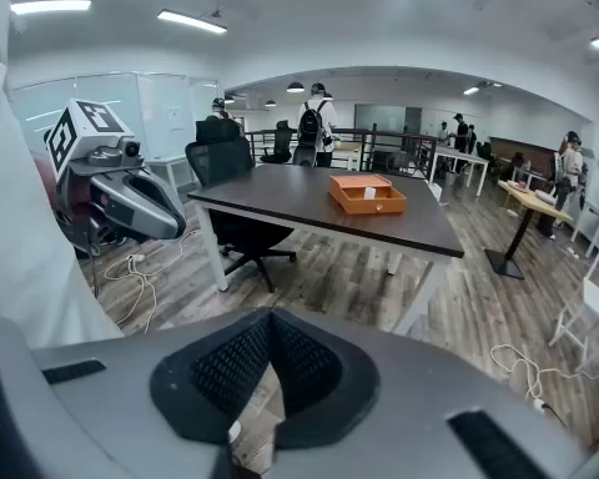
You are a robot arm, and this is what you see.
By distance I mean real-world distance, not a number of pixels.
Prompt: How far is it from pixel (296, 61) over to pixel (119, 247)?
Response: about 15.3 ft

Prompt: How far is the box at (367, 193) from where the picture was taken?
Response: about 2.5 ft

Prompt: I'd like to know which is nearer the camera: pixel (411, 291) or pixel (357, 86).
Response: pixel (411, 291)

